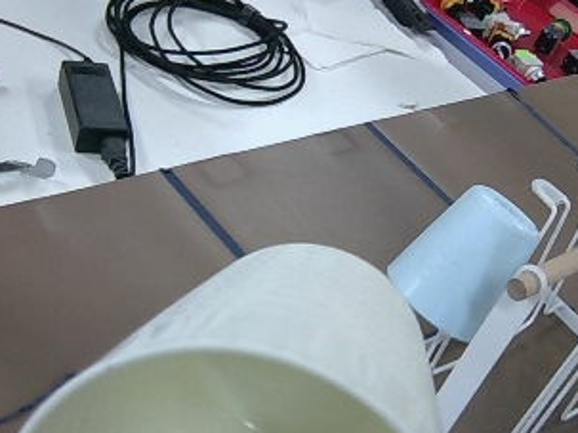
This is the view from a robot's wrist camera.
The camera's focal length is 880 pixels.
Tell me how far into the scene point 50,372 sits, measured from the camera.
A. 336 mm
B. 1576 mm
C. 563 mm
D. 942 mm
C
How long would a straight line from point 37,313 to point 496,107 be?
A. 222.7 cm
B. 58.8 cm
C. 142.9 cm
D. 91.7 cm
B
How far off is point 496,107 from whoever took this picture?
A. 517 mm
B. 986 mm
B
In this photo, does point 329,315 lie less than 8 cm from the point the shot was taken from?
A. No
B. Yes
A
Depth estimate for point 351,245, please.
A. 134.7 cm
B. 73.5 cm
B
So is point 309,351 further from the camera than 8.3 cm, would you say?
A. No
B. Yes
B
